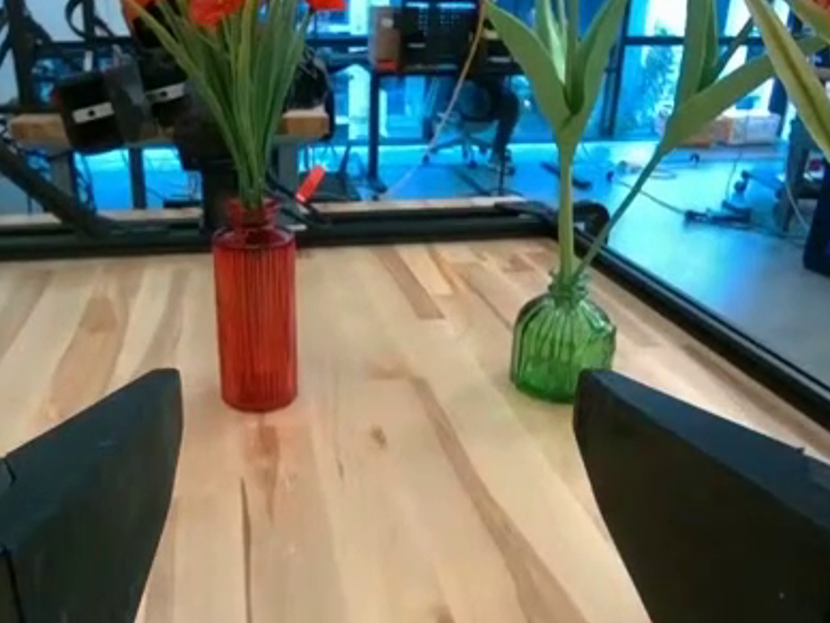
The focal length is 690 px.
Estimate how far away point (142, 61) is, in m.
0.541
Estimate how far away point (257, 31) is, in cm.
36.4
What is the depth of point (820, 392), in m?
0.432
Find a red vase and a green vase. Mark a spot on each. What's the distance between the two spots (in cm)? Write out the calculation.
Red vase: pixel (255, 247), depth ≈ 41.4 cm
Green vase: pixel (563, 328), depth ≈ 44.4 cm
Gap across the image ≈ 20.1 cm
Depth gap = 44.4 - 41.4 = 3.0 cm
Straight-line distance = sqrt(gap across the image^2 + depth gap^2) = sqrt(20.1^2 + 3.0^2) = 20.3 cm
